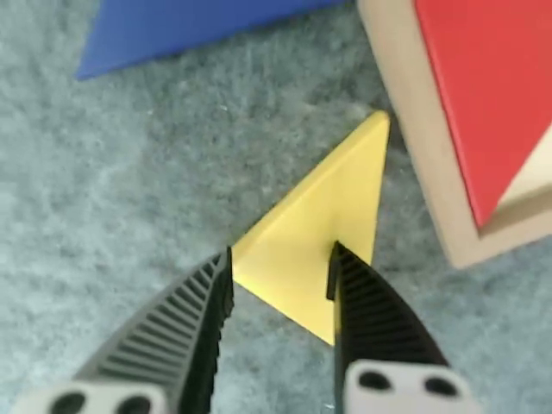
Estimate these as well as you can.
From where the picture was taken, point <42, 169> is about 116mm away.
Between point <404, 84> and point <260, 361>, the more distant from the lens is point <260, 361>.
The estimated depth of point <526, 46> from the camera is 98mm.
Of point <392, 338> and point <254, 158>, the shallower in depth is point <392, 338>.
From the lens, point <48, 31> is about 99mm away.
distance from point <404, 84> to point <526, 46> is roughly 31mm
